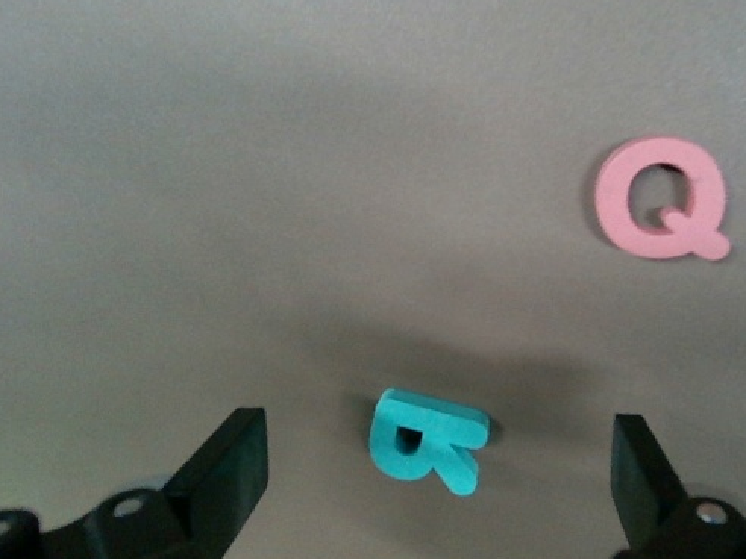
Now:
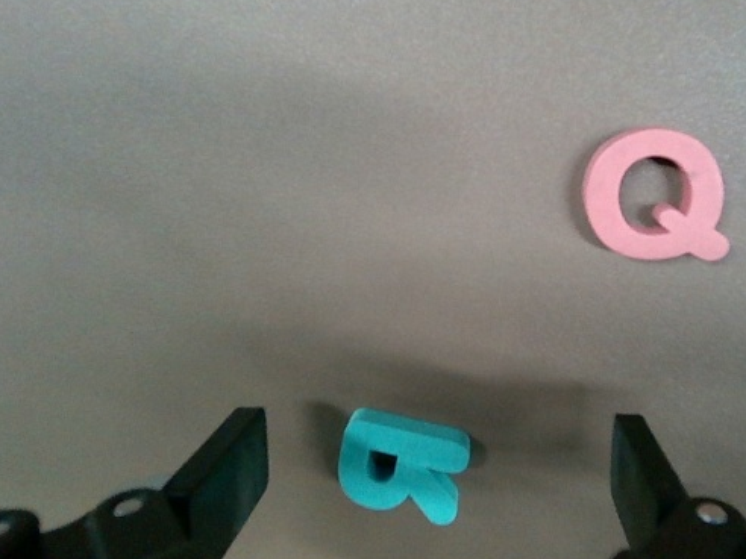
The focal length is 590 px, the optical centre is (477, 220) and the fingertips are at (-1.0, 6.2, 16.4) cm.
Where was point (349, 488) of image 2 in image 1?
[379, 460]
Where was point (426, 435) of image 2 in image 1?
[449, 414]
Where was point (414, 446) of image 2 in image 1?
[438, 423]
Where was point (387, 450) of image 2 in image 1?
[413, 427]
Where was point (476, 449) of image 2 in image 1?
[495, 428]
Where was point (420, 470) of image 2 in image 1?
[443, 445]
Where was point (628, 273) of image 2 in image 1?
[636, 270]
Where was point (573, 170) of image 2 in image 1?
[586, 174]
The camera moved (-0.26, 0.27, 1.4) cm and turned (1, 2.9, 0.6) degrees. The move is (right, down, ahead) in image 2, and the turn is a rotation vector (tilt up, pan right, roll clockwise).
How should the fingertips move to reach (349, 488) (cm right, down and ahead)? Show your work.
Match in image 1: (379, 460)
Lens distortion: small
With the camera's turn undone = (379, 460) rotated by (-1, -2.9, -0.6) degrees = (350, 476)
Disparity in y = 476 - 488 = -12 px
Pixels from centre = 476 - 220 = 256 px
Depth = (focal length · move down - pixels from centre · move ahead) / disparity = (590 · 0.27 - 256 · 1.4) / (-12) = (159.3 - 358.4) / (-12) = -199.1 / (-12) = 16.6 cm
Right of the camera = (x - centre x) · depth / focal length = (349 - 477) · 16.6 / 590 = -3.6 cm
Down from the camera = (y - centre y) · depth / focal length = (488 - 220) · 16.6 / 590 = 7.5 cm
Offset = (right, down, depth) - fingertips = (-3.6, 7.5, 16.6) - (-1.0, 6.2, 16.4) = (-2.6, 1.3, 0.2) cm
Between the fingers? maybe
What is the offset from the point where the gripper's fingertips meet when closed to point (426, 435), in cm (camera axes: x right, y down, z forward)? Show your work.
Match in image 1: (449, 414)
Lens distortion: small
With the camera's turn undone = (449, 414) rotated by (-1, -2.9, -0.6) degrees = (421, 427)
Disparity in y = 427 - 435 = -8 px, too small to triangulate
Estimated depth ≈ 15.5 cm
Right of the camera = (x - centre x) · depth / focal length = (426 - 477) · 15.5 / 590 = -1.3 cm
Down from the camera = (y - centre y) · depth / focal length = (435 - 220) · 15.5 / 590 = 5.6 cm
Offset = (right, down, depth) - fingertips = (-1.3, 5.6, 15.5) - (-1.0, 6.2, 16.4) = (-0.3, -0.6, -0.9) cm
Between the fingers? yes
